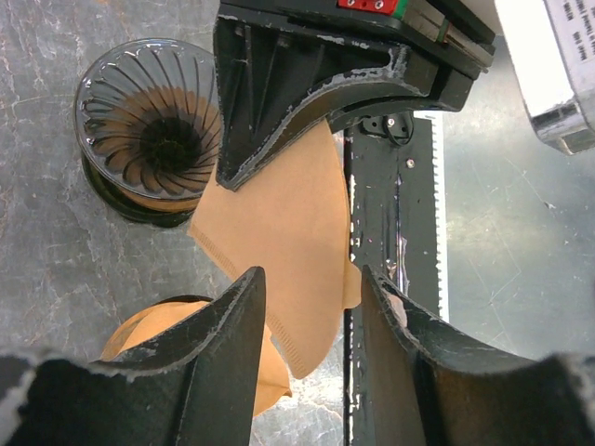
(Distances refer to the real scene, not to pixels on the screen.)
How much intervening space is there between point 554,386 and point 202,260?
0.39 meters

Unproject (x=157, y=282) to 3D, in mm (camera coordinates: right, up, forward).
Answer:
(-132, -57, 386)

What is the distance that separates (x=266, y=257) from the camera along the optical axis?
7.86 inches

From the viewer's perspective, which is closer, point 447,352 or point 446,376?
point 446,376

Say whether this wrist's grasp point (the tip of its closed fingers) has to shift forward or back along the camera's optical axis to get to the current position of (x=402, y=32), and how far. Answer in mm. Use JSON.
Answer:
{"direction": "back", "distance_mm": 43}

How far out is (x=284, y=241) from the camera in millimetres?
189

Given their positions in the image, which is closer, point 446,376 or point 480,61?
point 446,376

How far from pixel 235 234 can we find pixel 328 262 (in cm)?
6.1

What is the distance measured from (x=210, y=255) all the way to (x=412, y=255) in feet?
0.99

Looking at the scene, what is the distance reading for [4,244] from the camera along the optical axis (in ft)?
1.17

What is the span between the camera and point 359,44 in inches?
4.74

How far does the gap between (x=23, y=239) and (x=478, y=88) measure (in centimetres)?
55.4

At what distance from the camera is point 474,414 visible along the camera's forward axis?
0.05m

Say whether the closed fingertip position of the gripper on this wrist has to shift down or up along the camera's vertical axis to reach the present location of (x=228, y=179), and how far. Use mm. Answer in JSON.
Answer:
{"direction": "up", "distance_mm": 40}

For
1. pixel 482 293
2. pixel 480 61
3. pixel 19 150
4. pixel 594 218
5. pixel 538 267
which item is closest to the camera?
pixel 480 61

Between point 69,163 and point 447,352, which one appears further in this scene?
point 69,163

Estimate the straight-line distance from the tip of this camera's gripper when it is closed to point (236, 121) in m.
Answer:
0.08

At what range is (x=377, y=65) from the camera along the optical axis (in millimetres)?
128

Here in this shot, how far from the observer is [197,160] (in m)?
0.32

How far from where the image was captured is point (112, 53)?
258mm

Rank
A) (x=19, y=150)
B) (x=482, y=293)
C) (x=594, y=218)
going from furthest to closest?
(x=594, y=218)
(x=482, y=293)
(x=19, y=150)

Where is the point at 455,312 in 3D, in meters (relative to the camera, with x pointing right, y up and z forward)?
(0.189, -0.108, 0.473)

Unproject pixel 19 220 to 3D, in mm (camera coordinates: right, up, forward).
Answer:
(-242, 2, 361)

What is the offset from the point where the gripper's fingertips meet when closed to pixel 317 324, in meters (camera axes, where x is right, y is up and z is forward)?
(0.004, -0.026, 0.029)

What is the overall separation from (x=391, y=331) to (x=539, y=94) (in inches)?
2.31

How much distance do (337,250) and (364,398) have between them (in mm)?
318

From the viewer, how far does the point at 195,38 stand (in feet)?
1.42
